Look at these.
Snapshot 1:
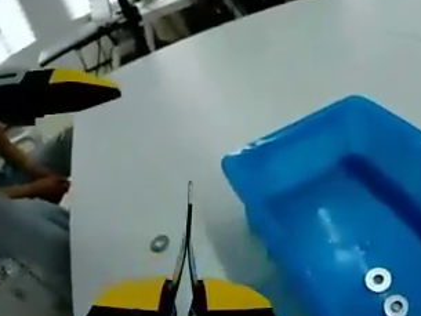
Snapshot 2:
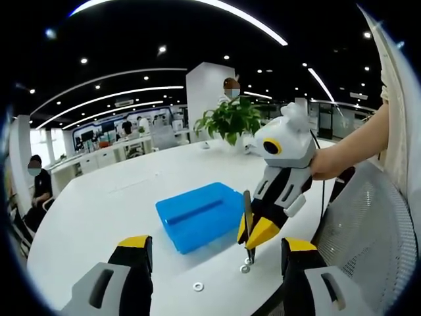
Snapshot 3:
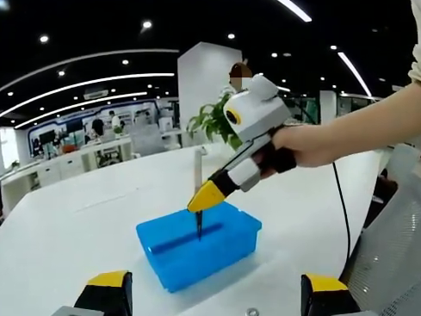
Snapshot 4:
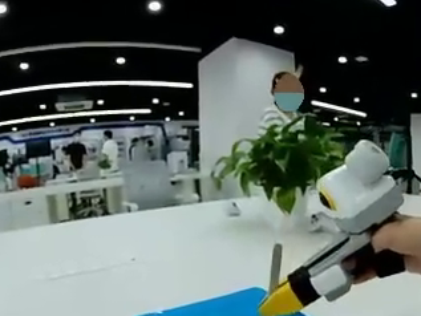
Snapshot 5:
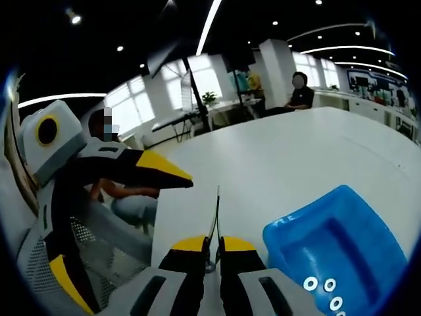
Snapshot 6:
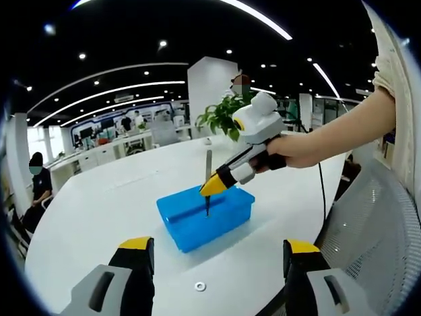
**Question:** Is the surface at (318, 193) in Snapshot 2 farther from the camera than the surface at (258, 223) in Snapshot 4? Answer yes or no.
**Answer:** No.

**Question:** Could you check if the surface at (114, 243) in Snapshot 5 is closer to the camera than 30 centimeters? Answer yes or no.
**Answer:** Yes.

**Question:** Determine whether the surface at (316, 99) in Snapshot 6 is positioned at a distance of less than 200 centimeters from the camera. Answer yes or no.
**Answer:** No.

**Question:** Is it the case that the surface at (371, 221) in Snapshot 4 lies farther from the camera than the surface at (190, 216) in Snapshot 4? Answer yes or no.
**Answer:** No.

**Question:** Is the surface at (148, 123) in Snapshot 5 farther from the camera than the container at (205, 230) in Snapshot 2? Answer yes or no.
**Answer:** Yes.

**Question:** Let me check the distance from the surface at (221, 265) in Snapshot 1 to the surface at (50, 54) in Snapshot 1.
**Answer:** Around 79.4 centimeters.

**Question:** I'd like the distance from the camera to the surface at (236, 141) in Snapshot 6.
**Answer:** Around 73.6 centimeters.

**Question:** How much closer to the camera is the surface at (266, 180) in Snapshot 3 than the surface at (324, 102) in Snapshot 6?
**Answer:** 322.9 centimeters.

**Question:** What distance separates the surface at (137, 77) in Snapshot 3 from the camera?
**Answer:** Around 462.2 centimeters.

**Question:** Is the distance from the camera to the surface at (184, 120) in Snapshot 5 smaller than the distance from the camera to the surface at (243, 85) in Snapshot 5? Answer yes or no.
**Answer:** Yes.

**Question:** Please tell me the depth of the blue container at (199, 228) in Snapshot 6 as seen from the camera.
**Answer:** Around 20.0 centimeters.

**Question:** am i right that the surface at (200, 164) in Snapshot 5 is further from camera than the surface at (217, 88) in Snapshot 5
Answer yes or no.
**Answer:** No.

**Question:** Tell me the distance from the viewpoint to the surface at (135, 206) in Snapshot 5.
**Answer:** Around 69.0 centimeters.

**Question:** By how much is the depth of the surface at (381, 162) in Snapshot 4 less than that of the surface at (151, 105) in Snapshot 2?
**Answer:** 410.8 centimeters.

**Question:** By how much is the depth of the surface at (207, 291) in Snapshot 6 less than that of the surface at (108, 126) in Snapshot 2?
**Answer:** 358.4 centimeters.

